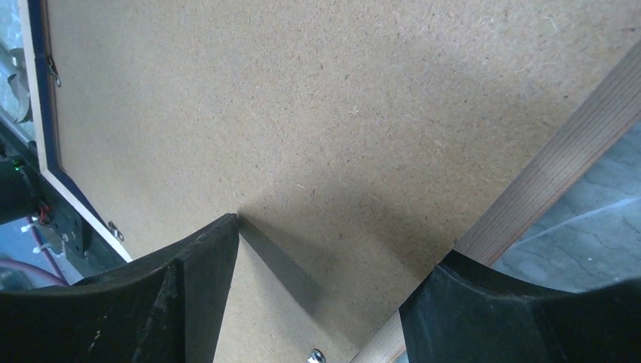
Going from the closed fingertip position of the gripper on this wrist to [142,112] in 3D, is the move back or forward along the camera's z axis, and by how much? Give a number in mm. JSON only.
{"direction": "forward", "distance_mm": 33}

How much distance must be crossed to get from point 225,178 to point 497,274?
0.117m

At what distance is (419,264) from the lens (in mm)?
100

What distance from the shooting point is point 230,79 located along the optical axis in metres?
0.132

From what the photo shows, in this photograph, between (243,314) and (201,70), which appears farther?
(243,314)

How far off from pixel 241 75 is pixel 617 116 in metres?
0.117

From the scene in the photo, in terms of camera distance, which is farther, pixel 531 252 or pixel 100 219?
pixel 100 219

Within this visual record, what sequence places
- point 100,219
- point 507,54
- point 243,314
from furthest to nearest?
point 100,219
point 243,314
point 507,54

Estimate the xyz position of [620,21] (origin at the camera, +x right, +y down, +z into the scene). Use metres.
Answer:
(0.058, -0.031, 0.064)

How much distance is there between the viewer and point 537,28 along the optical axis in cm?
7.1

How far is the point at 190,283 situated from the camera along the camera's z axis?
94 mm

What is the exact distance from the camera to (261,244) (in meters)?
0.151

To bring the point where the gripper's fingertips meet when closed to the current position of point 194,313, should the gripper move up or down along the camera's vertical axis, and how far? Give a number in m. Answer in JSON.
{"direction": "down", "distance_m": 0.021}

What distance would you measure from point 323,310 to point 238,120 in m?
0.087

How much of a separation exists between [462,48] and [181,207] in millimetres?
166

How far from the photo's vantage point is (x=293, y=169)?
0.125 meters

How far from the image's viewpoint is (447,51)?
0.083 metres

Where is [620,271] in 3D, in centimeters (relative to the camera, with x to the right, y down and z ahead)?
(10.0, 3.1, 11.0)

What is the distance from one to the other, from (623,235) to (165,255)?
0.474 feet

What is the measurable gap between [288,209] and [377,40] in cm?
7.2

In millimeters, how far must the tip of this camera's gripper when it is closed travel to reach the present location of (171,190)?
92

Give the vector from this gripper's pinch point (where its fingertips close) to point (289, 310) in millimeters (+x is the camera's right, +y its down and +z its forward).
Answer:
(-11, 42, 4)

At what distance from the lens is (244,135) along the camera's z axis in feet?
0.447

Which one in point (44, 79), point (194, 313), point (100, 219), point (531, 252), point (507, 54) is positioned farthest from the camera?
point (100, 219)

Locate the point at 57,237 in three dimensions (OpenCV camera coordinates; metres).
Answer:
(-0.314, 0.067, 0.379)

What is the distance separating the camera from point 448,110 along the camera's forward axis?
0.086m

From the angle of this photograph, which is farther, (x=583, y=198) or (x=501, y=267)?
(x=501, y=267)
